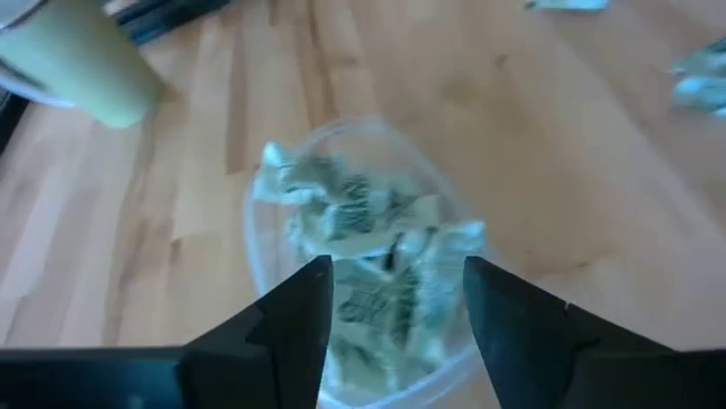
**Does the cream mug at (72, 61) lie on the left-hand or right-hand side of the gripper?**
I'd say left.

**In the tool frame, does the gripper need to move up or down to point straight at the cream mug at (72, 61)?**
Go up.

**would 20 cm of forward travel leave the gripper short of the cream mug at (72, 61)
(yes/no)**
yes

